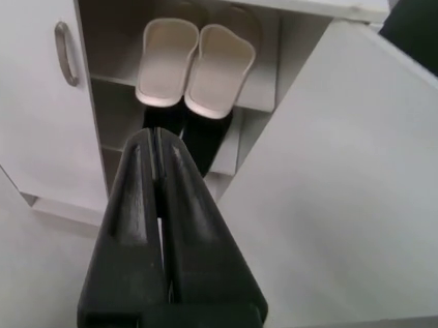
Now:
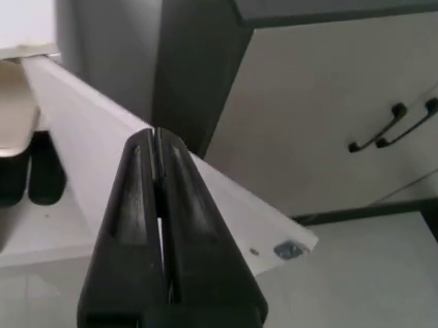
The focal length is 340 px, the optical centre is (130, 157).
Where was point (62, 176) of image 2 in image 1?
[208, 159]
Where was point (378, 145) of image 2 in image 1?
out of view
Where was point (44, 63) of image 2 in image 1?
[365, 30]
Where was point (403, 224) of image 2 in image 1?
out of view
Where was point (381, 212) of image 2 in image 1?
out of view
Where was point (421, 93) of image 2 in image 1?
out of view
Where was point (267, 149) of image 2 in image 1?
out of view
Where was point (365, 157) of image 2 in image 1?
out of view
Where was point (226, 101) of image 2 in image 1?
out of view
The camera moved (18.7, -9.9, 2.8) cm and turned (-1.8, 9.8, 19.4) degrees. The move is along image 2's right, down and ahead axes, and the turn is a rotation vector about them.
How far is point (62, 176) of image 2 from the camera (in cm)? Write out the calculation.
In image 1: (208, 159)
Lens distortion: small
Without the rotation = (208, 159) rotated by (1.8, -9.8, -19.4) degrees = (144, 133)
Shift in x = 144 − 62 = 82 px
Pixels from centre = 144 − 130 = 14 px
Depth = (focal length × move right − pixels from centre × move ahead) ÷ shift = (340 × 18.7 − 14 × 2.8) ÷ 82 = (6358 − 39.2) ÷ 82 = 6318.8 ÷ 82 = 77.1 cm
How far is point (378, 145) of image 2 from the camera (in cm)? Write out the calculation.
In image 1: out of view, so can't triangulate
Estimated depth ≈ 59.2 cm
